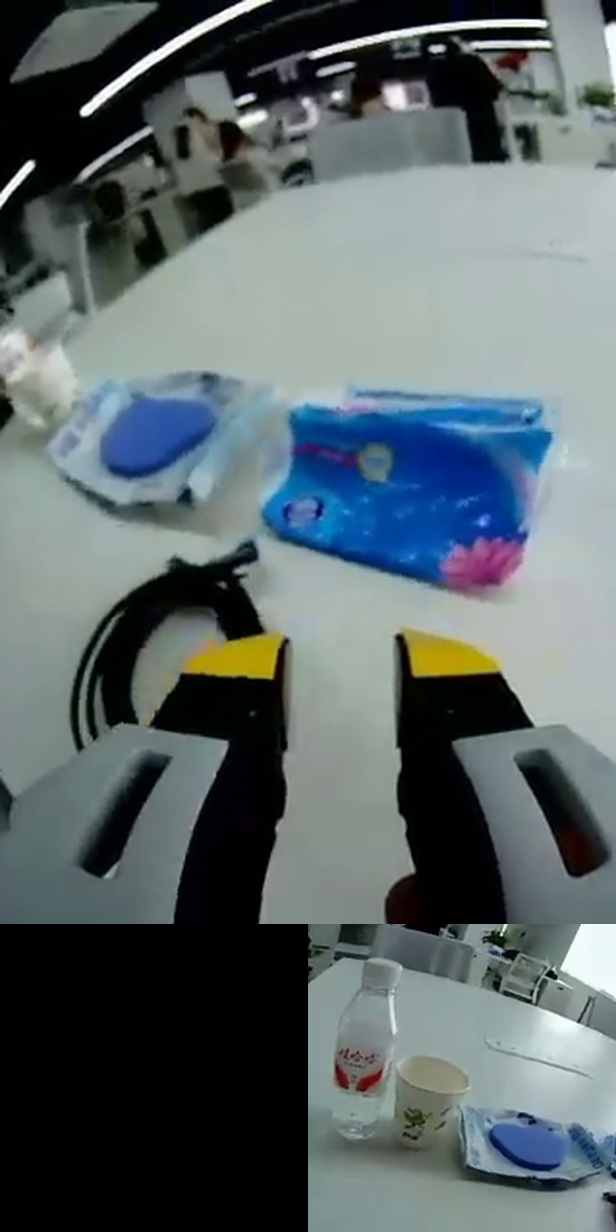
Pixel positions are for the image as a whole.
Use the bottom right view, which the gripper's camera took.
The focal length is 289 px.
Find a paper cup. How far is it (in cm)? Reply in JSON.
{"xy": [430, 1097], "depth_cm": 25.6}
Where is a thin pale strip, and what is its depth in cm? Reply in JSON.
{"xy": [540, 1055], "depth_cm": 68.5}
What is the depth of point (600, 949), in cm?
345.2
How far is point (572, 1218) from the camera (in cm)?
30.3
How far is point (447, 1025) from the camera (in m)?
0.62
